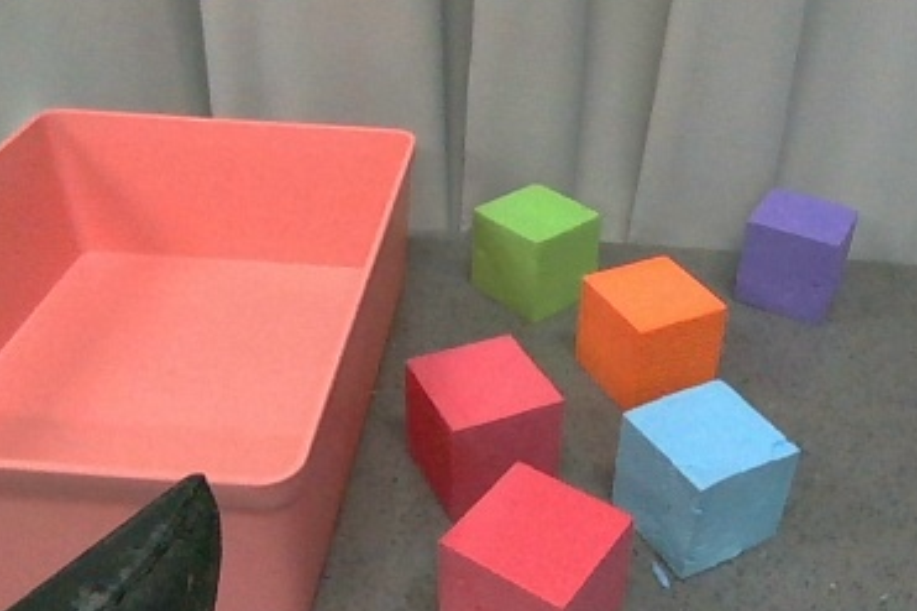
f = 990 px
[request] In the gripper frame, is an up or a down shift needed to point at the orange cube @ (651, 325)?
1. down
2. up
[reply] 1.
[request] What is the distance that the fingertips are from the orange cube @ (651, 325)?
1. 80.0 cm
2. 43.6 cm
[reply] 2.
